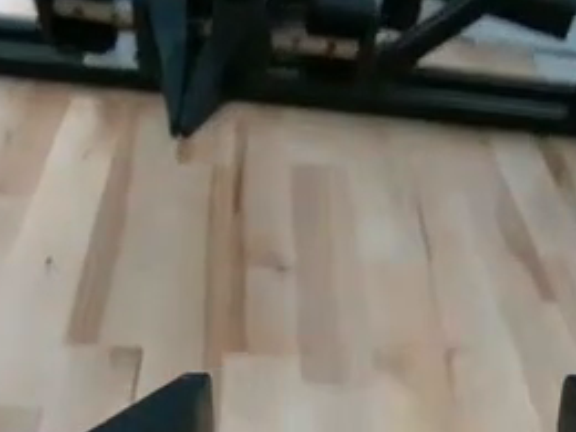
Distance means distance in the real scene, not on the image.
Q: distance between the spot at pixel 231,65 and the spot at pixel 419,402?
21 cm
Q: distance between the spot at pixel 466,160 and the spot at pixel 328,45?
23 cm
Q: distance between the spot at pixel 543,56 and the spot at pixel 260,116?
33 cm
